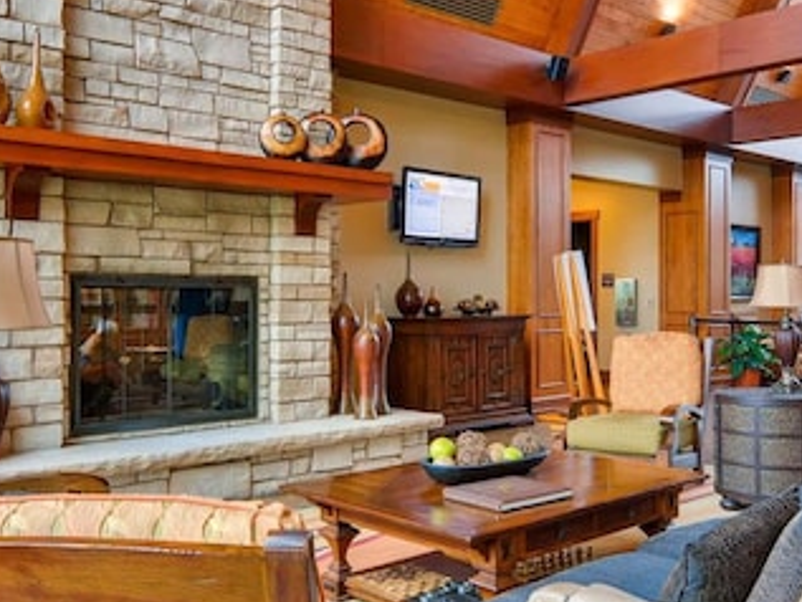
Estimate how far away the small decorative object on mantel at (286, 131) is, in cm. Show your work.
Edge pixels: (258, 137), (307, 137)
True span ≈ 29.3 cm
Span in pixels = 307 − 258 = 49 px
Focal length ≈ 900 px
Depth = focal length × true span / span in pixels = 900 × 29.3 / 49 = 538.2 cm
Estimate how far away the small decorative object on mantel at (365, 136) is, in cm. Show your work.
Edge pixels: (365, 112), (365, 168)
True span ≈ 35.4 cm
Span in pixels = 168 − 112 = 56 px
Depth = focal length × true span / span in pixels = 900 × 35.4 / 56 = 568.9 cm
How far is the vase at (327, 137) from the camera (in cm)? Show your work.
Edge pixels: (324, 111), (324, 163)
True span ≈ 31.5 cm
Span in pixels = 163 − 111 = 52 px
Depth = focal length × true span / span in pixels = 900 × 31.5 / 52 = 545.2 cm
